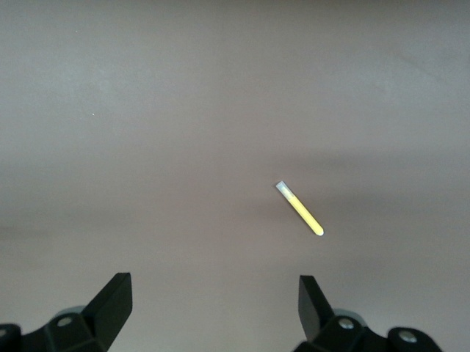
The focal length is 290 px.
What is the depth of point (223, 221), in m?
0.540
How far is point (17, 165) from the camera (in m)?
0.505
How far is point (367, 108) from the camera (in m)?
0.501
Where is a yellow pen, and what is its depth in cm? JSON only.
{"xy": [299, 208], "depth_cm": 53.3}
